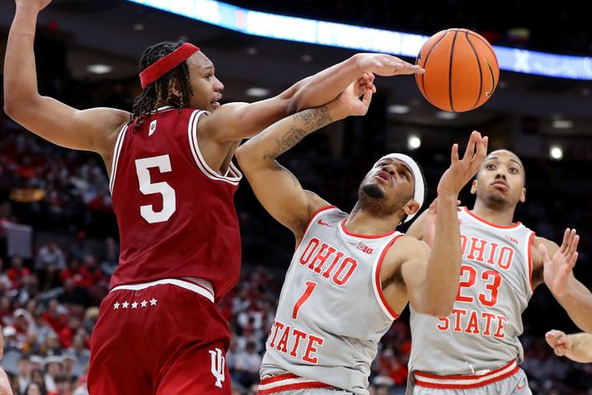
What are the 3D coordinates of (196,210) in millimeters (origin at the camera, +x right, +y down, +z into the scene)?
(-383, 50, 3535)

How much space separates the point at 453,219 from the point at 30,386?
729cm

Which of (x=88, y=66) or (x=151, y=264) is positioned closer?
(x=151, y=264)

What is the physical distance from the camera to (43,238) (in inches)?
651

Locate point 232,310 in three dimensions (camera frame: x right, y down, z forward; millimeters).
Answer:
(-1134, 2008, 16207)

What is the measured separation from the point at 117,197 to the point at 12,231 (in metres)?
12.3

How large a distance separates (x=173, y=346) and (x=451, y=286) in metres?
1.20

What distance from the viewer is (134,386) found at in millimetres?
3459

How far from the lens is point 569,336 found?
4.87 m

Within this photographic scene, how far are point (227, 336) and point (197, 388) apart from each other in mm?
299

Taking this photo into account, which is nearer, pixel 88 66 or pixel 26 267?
pixel 26 267

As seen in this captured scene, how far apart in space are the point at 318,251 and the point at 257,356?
33.6 feet

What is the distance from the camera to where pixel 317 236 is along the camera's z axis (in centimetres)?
452

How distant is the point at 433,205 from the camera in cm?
513

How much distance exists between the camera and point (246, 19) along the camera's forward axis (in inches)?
850

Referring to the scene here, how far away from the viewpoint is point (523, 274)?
5.66 meters

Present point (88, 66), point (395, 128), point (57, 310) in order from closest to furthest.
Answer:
point (57, 310) < point (88, 66) < point (395, 128)

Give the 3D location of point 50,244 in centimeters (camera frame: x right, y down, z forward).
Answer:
(-415, 80, 1549)

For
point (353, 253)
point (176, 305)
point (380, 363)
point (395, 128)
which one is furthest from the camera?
point (395, 128)

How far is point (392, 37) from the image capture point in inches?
895

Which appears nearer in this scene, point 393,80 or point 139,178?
point 139,178

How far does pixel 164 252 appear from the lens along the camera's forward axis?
3.52 meters

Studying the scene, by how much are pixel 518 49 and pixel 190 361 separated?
21802mm
